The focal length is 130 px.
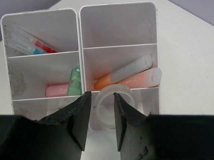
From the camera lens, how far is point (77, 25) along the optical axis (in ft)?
0.506

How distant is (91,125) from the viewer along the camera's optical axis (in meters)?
0.170

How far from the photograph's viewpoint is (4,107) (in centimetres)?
25.4

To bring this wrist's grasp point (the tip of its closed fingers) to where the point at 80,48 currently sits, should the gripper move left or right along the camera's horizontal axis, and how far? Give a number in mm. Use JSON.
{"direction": "left", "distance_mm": 25}

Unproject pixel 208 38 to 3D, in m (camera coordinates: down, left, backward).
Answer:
(-0.096, -0.230, -0.294)

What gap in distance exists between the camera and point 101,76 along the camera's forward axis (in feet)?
0.790

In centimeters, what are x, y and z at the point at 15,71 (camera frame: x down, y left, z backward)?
(-1.3, 12.2, -17.3)

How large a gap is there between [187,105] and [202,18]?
8.76 inches

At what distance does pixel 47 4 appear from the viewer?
0.387m

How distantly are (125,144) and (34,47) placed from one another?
7.08 inches

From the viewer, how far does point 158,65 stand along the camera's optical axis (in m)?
0.162

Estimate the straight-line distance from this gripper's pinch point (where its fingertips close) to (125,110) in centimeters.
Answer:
6.1

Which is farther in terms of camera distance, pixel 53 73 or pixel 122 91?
pixel 53 73

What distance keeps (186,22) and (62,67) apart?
0.309 m

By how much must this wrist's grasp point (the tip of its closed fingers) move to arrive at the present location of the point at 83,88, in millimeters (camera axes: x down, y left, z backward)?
(-8, 23, -11)

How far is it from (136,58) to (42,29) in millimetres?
134

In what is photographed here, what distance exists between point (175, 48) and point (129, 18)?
167 mm

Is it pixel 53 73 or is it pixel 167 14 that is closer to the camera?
pixel 53 73

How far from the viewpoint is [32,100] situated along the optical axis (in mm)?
166

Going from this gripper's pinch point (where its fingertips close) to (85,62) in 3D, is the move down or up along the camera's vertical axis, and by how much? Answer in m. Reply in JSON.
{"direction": "up", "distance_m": 0.042}

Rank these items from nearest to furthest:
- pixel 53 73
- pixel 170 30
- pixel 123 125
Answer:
pixel 123 125, pixel 53 73, pixel 170 30

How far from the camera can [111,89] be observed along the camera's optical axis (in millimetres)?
164

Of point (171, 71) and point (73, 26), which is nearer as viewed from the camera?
point (73, 26)

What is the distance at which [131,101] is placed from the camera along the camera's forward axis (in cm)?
17.1

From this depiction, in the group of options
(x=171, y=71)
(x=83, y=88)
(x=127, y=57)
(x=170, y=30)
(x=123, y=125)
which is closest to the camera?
(x=123, y=125)

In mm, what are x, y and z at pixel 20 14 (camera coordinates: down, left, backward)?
(-80, 105, -157)

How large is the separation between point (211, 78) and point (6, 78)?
16.75 inches
